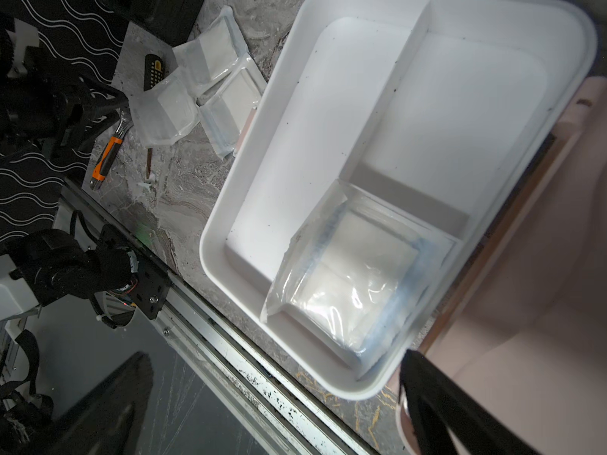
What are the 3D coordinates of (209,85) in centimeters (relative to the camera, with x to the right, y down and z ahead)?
(-14.3, -19.9, 36.7)

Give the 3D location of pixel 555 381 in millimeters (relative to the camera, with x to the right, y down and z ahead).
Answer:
(130, 75, 148)

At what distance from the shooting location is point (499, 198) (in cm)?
13.3

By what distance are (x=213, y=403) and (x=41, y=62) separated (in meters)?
0.43

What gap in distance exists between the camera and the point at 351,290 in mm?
178

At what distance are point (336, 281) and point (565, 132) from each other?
135mm

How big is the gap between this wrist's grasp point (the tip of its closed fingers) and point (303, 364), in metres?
0.08

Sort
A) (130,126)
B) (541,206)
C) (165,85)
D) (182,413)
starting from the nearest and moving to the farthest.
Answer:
1. (541,206)
2. (182,413)
3. (165,85)
4. (130,126)

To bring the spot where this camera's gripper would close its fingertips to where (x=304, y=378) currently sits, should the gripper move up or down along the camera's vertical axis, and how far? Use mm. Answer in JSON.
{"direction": "down", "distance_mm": 114}

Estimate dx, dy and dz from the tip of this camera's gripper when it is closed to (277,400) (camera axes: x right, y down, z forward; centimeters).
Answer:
(-2.5, 14.5, 21.3)

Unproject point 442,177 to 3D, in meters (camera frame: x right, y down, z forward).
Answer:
(0.082, -0.028, 0.160)

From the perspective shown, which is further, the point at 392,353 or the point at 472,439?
the point at 392,353

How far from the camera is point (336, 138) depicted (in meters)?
0.19

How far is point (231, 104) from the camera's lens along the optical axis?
0.35 meters

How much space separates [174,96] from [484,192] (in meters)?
0.43

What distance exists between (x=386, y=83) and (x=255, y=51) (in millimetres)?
260

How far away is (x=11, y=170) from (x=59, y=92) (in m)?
0.39

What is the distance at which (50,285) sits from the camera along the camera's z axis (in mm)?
291

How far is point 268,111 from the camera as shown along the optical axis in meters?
0.20

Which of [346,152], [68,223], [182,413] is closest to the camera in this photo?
[346,152]

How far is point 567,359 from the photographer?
147 mm

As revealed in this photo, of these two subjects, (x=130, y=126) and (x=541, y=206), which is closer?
(x=541, y=206)

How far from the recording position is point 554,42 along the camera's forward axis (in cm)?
13.3

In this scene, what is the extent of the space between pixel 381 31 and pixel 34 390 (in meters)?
0.86

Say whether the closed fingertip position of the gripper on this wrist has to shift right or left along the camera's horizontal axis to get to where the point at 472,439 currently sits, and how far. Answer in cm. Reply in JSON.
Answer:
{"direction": "right", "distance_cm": 5.0}

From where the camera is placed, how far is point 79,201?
495mm
